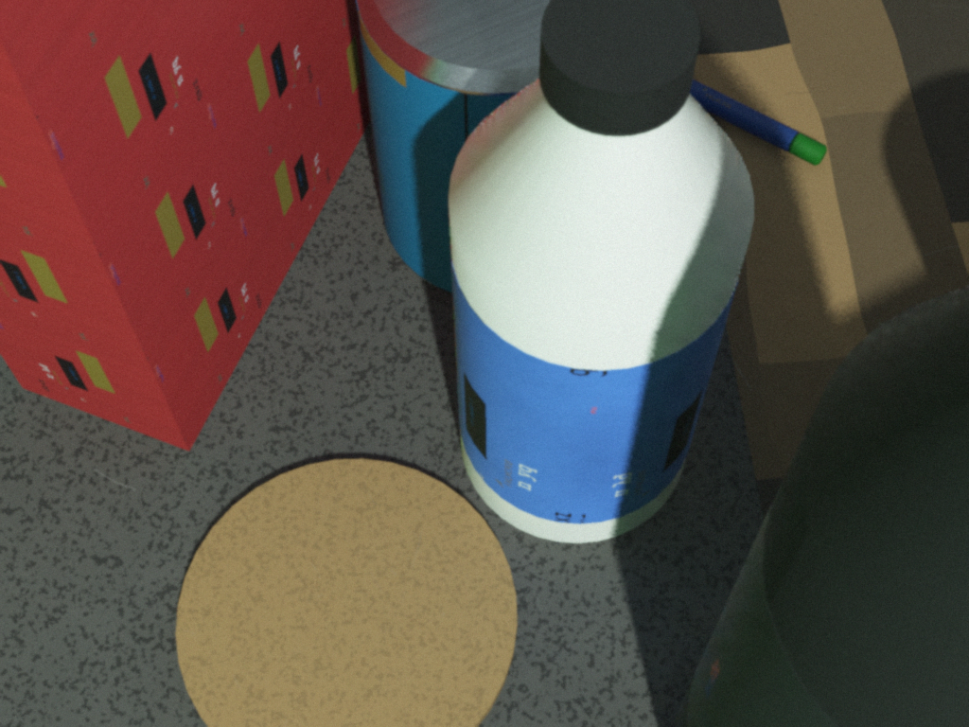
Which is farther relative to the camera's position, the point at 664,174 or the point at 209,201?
the point at 209,201

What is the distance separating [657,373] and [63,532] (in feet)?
0.63

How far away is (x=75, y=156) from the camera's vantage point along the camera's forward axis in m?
0.30

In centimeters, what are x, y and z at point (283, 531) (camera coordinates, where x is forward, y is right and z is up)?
(40.6, -5.8, -4.8)

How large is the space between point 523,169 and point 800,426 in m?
0.17

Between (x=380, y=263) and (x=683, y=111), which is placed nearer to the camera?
(x=683, y=111)

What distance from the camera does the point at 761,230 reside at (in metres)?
0.46

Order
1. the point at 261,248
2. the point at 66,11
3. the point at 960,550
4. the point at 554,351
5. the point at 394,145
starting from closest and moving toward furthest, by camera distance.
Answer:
the point at 960,550, the point at 66,11, the point at 554,351, the point at 394,145, the point at 261,248

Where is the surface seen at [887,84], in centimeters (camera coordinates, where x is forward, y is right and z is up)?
(48.6, 13.9, 9.6)

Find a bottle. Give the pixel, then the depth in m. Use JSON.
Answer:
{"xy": [593, 272], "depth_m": 0.290}

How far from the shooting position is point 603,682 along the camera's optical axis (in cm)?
38.9

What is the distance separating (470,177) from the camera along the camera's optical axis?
0.31 meters

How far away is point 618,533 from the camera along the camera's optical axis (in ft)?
1.34

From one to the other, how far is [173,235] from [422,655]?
0.13 meters

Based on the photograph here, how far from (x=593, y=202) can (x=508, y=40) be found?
0.09m

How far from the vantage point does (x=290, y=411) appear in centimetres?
42.9

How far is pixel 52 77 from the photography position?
0.923ft

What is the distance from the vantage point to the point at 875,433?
20.1cm
